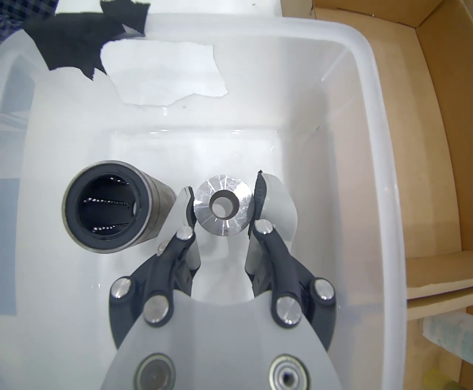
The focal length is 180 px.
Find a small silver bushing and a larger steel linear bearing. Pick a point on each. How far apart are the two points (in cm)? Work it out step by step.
Small silver bushing: at (240, 196), depth ≈ 11.3 cm
Larger steel linear bearing: at (155, 203), depth ≈ 10.0 cm
Offset across the image ≈ 4.9 cm
Depth offset = 11.3 - 10.0 = 1.3 cm
Straight-line distance = √(offset across the image² + depth offset²) = √(4.9² + 1.3²) = 5.1 cm
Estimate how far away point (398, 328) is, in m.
0.065
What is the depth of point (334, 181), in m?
0.104
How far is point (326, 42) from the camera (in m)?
0.088
